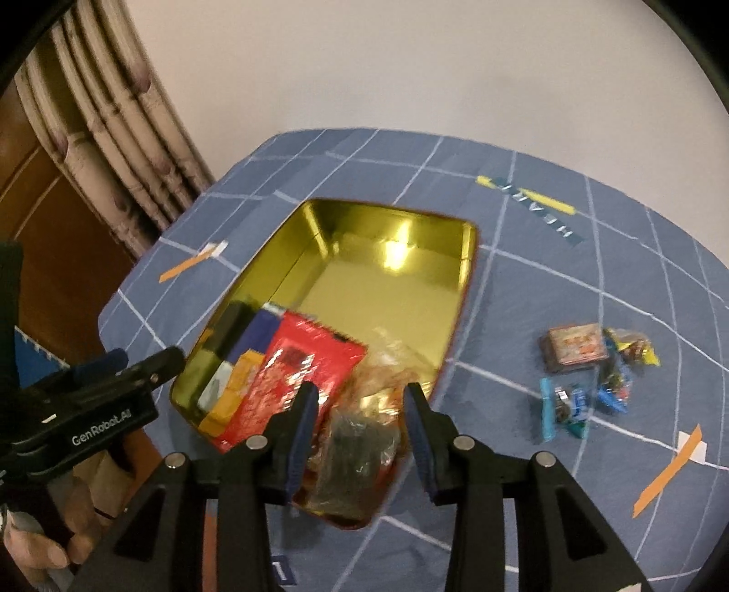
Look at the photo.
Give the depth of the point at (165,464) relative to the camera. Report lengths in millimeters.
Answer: 57
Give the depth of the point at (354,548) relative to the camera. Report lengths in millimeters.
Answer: 143
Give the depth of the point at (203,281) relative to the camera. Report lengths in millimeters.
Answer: 297
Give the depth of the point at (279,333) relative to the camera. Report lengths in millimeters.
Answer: 184
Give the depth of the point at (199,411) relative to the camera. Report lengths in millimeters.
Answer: 198
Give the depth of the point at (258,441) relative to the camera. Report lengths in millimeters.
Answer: 75
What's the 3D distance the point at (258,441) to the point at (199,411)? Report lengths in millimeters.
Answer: 168
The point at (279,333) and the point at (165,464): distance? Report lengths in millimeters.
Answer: 130
